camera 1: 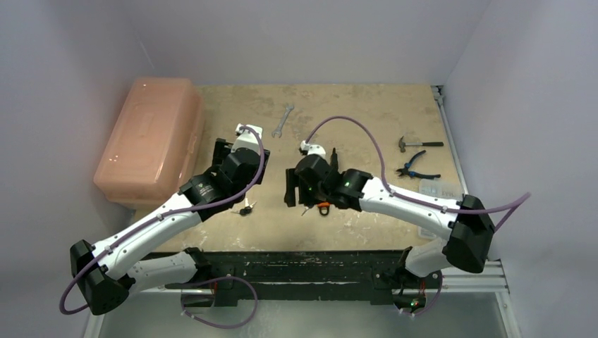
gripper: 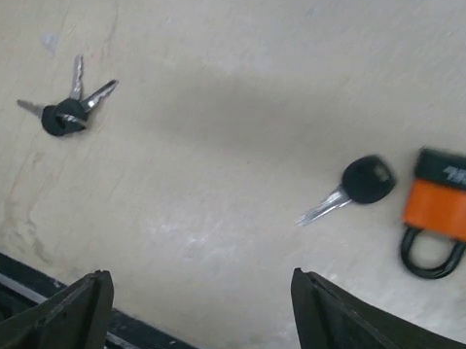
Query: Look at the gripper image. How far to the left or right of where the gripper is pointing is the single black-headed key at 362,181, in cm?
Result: right by 9.2 cm
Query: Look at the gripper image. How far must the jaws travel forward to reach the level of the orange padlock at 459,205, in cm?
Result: about 6.3 cm
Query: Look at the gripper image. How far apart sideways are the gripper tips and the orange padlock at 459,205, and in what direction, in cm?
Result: right by 13.1 cm
